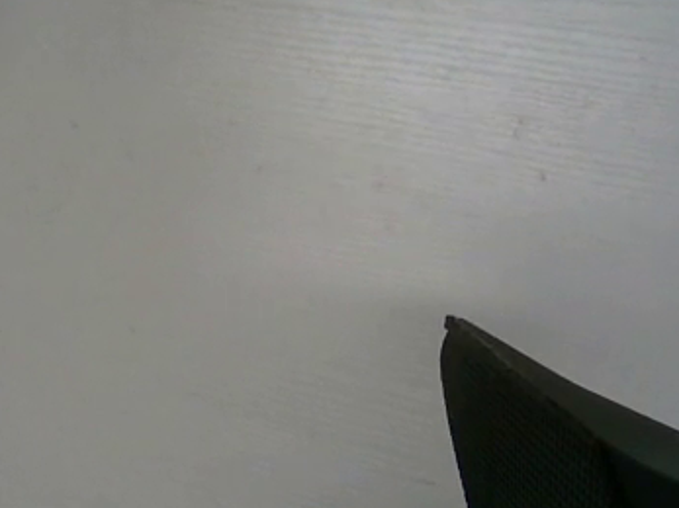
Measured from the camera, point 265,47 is 40.6 centimeters away.
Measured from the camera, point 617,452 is 8.8 centimeters away.
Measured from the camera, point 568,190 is 37.4 centimeters away.
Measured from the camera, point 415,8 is 38.9 centimeters away.
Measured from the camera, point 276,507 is 40.3 centimeters away.
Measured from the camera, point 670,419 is 36.4 centimeters away.
